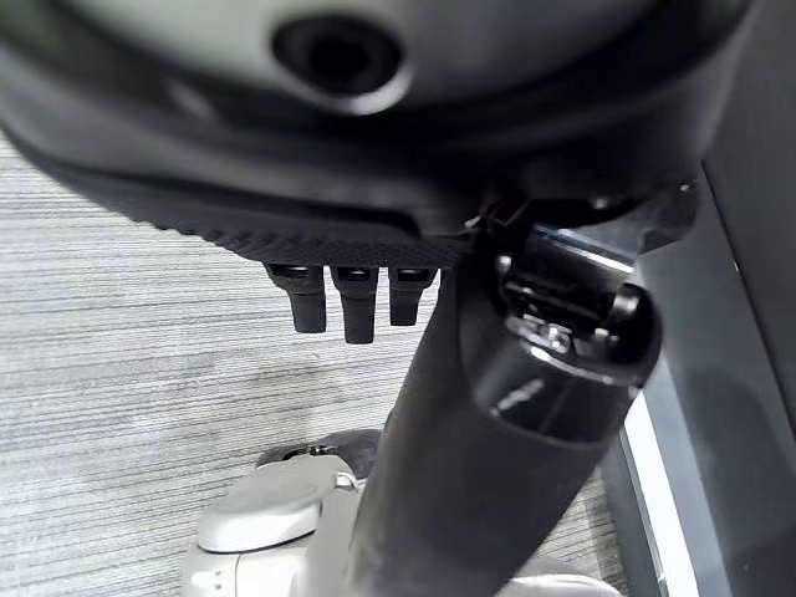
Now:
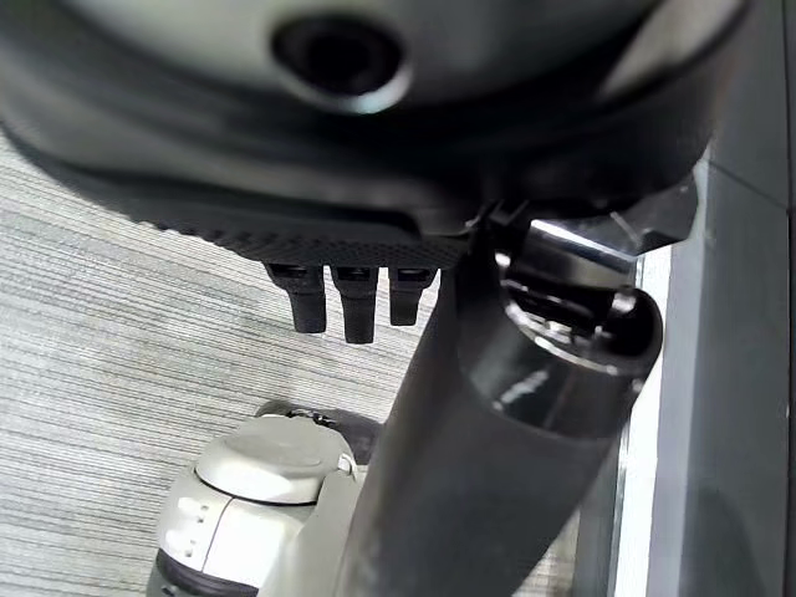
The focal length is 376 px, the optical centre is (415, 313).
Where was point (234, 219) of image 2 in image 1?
on the gripper
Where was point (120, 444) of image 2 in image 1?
[135, 552]
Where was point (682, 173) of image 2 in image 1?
on the gripper
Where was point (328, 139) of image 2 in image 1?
on the gripper
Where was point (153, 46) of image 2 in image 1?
on the gripper
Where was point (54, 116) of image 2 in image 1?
on the gripper
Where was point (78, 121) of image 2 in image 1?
on the gripper
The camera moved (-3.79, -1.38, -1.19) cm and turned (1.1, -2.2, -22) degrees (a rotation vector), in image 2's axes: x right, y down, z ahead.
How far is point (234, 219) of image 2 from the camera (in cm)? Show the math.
In image 1: it moves with the camera, so can't triangulate
Depth by eye ≈ 6.8 cm
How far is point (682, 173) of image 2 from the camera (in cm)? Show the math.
In image 1: it moves with the camera, so can't triangulate
Depth by eye ≈ 6.7 cm
